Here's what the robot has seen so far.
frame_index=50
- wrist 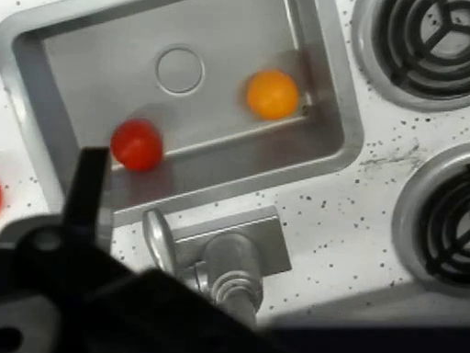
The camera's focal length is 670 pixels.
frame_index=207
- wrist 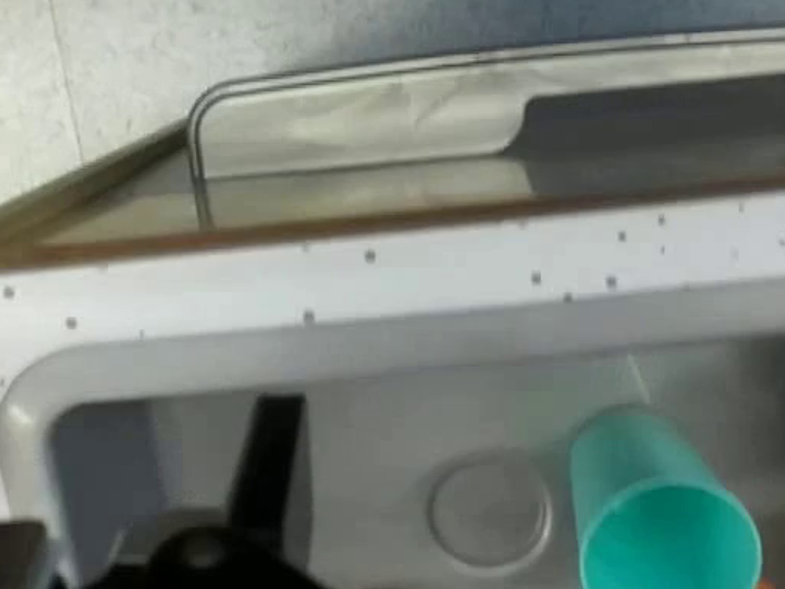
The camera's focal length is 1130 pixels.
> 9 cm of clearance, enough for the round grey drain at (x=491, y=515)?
Yes.
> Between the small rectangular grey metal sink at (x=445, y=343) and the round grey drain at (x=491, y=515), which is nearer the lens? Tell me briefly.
the small rectangular grey metal sink
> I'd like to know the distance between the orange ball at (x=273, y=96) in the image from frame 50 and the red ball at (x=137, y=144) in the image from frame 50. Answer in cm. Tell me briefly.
Around 11.9 cm.
